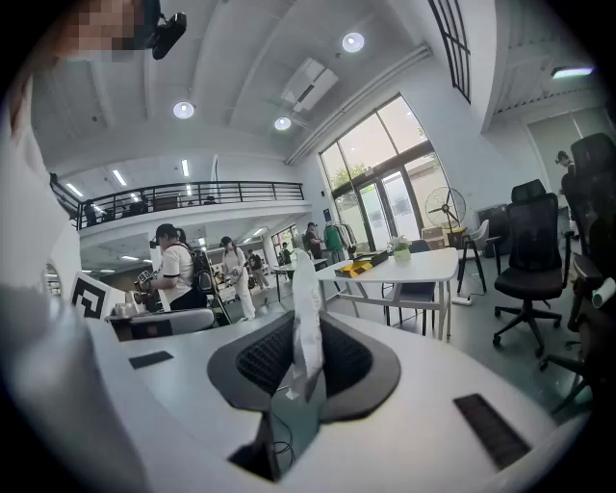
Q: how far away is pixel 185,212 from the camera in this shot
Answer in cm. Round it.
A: 315cm
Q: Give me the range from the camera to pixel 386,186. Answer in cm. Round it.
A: 368cm
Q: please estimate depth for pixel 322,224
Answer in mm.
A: 5399mm
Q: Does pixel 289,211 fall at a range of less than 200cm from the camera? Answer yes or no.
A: No
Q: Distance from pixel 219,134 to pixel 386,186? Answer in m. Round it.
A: 5.90m
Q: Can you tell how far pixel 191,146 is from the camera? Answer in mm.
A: 3564mm
